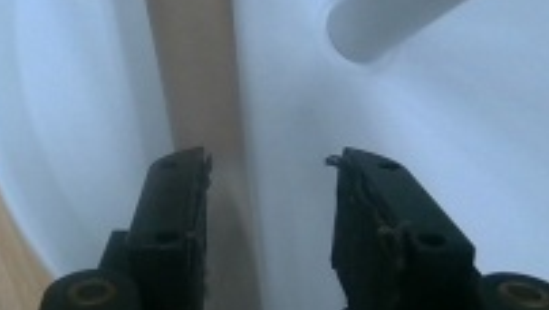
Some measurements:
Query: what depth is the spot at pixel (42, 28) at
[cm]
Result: approx. 14.1 cm
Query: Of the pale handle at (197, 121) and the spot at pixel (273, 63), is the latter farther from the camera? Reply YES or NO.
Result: YES
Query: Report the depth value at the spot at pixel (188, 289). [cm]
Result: approx. 7.5 cm
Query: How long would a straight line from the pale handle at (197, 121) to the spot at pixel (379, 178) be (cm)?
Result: approx. 4.9 cm
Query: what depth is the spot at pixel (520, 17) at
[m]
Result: approx. 0.193 m
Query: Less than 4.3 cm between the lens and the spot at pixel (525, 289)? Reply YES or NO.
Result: NO
